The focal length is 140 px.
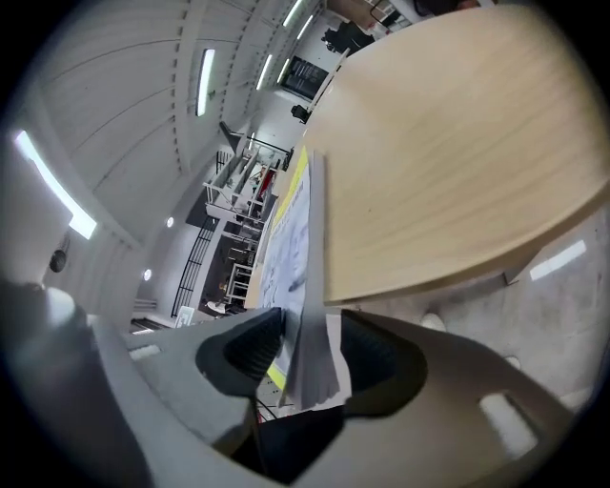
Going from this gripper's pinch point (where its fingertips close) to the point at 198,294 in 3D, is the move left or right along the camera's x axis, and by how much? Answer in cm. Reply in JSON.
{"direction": "left", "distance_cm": 532.8}

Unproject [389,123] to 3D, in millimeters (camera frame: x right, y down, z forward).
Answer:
(58, -84, 80)

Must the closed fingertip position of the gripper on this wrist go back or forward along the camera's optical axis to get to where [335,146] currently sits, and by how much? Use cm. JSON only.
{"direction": "forward", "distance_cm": 5.7}

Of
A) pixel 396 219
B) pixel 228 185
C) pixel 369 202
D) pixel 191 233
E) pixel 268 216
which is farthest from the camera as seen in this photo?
pixel 191 233

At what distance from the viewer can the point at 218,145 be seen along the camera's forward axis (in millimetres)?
3274

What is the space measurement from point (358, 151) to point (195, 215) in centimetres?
906.9

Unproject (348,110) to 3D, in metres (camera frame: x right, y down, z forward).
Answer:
(0.057, -0.184, 0.162)

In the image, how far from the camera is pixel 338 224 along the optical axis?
108 mm

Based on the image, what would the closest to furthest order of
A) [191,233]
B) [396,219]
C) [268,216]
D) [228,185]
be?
[396,219] < [268,216] < [228,185] < [191,233]

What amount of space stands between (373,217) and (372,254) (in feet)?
0.069

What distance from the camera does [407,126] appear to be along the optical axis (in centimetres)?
6.4

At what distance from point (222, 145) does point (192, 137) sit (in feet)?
3.846

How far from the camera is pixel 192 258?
19.976 feet

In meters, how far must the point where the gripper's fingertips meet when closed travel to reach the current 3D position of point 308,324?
0.018

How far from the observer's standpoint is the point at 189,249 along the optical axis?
6146 millimetres

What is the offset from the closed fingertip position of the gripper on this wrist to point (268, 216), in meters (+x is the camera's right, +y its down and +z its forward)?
(-0.215, -0.176, 0.672)

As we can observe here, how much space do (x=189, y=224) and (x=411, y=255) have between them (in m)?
9.015

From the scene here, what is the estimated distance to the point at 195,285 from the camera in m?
5.839

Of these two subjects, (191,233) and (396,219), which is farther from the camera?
(191,233)

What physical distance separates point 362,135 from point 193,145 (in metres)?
4.171

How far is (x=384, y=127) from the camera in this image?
84mm

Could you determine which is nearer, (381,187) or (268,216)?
(381,187)

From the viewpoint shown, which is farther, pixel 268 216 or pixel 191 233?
pixel 191 233

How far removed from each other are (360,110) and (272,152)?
4.004 meters

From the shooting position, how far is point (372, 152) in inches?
3.63

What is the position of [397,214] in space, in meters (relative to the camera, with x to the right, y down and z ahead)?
(0.043, -0.011, 0.062)

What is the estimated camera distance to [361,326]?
0.230ft
